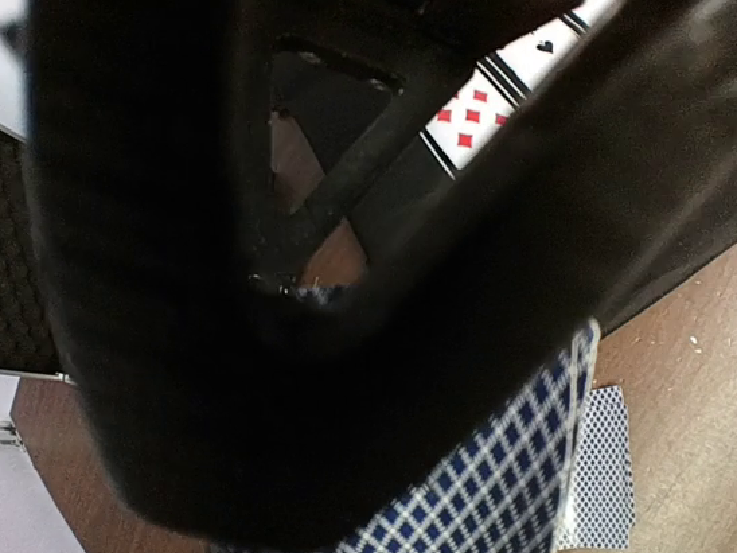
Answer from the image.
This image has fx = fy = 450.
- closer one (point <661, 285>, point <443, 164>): point <661, 285>
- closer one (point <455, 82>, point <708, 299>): point <455, 82>
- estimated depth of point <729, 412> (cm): 19.3
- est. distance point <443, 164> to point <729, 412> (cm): 24.0
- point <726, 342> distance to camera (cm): 20.3
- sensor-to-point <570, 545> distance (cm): 20.9
